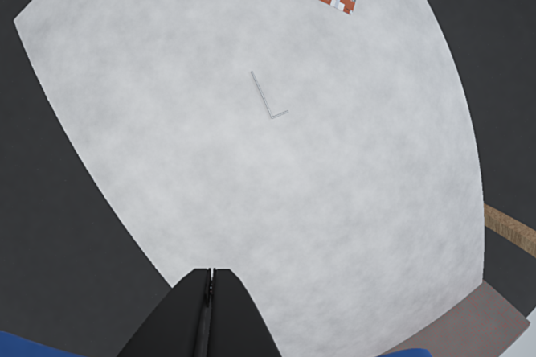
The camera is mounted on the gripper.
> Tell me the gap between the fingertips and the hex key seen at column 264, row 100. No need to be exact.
30cm.
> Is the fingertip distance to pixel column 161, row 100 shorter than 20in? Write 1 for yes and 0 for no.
1
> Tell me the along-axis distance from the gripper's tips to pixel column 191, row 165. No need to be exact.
28cm.
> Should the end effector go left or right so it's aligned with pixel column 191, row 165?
Left.
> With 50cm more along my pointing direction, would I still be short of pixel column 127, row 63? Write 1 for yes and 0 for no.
0
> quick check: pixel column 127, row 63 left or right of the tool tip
Left.
